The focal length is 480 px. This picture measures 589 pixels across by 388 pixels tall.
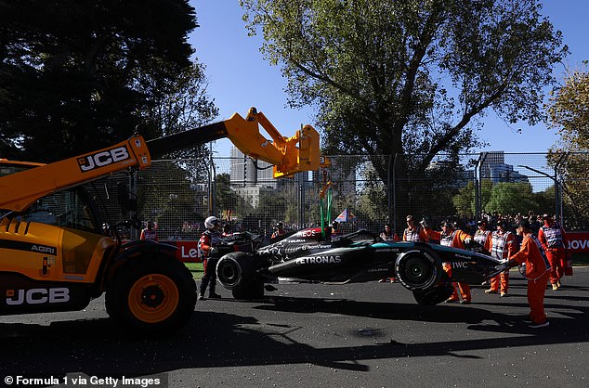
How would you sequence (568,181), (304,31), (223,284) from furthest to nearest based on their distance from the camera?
(304,31) → (568,181) → (223,284)

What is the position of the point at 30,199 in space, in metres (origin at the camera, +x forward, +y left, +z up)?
(6.26, 3.43, -0.07)

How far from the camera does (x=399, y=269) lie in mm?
7590

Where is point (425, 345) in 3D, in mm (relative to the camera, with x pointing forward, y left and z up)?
(6262, -1696, -1974)

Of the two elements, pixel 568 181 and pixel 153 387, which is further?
pixel 568 181

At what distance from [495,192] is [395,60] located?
269 inches

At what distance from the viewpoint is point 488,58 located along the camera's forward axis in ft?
65.8

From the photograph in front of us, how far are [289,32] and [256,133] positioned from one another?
1432 cm

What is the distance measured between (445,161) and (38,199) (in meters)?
13.7

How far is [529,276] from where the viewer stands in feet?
24.4

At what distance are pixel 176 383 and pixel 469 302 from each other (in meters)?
6.43

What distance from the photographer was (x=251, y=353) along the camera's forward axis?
236 inches

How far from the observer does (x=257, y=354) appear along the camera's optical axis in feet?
19.5

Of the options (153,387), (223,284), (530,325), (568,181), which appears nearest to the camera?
(153,387)

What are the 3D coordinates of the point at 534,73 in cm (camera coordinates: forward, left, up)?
(2083, -1038, 520)

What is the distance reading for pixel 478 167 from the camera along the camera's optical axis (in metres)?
16.0

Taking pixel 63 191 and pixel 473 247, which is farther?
pixel 473 247

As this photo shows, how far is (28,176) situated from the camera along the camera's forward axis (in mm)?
6293

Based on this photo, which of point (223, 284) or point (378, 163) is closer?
point (223, 284)

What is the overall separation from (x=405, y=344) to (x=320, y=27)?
1642 centimetres

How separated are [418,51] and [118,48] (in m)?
16.7

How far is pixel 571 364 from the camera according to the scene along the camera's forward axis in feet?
17.9

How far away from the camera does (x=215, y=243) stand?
10461mm
